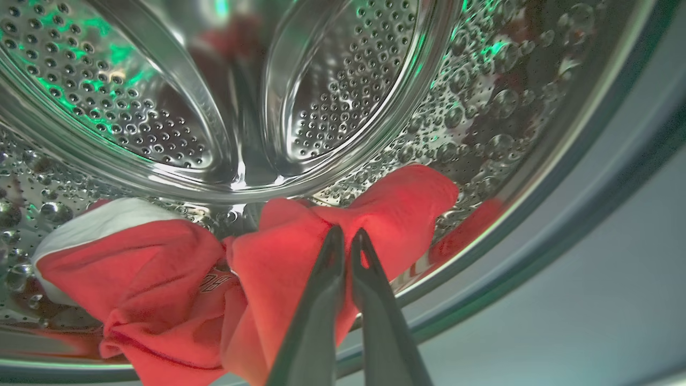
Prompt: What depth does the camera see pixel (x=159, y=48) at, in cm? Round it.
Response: about 24 centimeters

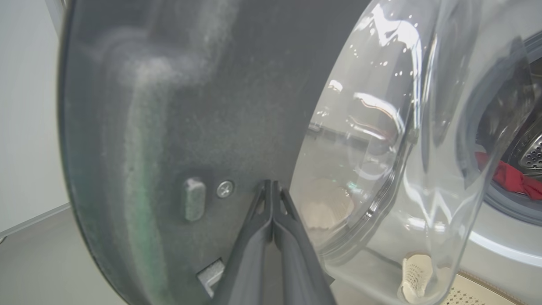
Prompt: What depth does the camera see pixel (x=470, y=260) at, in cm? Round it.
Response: about 40 centimeters

